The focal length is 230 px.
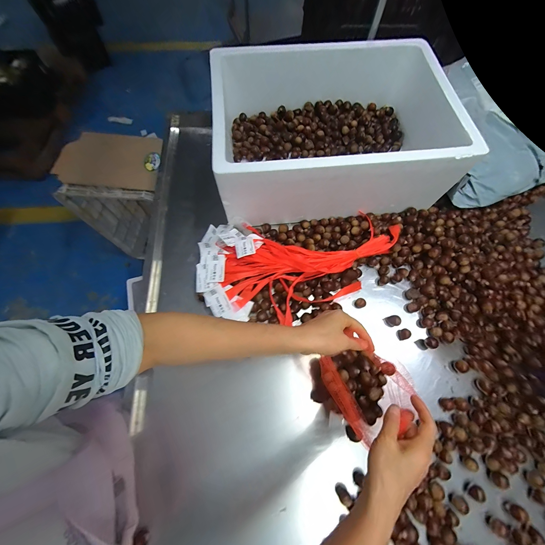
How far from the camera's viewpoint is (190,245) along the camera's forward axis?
550 millimetres

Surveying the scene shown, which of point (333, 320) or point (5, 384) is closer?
point (5, 384)

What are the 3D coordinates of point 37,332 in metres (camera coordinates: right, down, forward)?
(-0.213, 0.054, 0.211)

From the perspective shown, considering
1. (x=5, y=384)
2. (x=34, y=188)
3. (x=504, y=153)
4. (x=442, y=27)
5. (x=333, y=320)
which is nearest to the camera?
(x=5, y=384)

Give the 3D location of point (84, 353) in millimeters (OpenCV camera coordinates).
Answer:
(-179, 77, 223)

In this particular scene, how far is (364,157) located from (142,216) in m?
1.439

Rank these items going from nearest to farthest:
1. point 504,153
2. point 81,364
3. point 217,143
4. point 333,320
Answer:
point 81,364 < point 333,320 < point 217,143 < point 504,153

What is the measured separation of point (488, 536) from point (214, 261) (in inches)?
26.86

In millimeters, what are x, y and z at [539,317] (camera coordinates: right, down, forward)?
(550, 92, 482)

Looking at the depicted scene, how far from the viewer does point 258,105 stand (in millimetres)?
630

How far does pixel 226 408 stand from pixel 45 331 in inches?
12.92

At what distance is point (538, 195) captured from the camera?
60.4 centimetres

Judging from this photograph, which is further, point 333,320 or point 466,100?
point 466,100

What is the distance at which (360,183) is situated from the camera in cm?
46.9

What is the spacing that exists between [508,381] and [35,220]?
2.246 meters

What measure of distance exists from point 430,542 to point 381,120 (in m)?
0.887

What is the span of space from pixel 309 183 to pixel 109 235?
1.158 meters

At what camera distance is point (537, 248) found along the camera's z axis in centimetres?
54.7

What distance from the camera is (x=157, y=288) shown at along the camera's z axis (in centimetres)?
52.9

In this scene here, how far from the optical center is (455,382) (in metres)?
0.456

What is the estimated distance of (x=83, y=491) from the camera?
0.755ft

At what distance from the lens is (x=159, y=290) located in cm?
52.9

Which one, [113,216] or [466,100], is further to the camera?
[113,216]
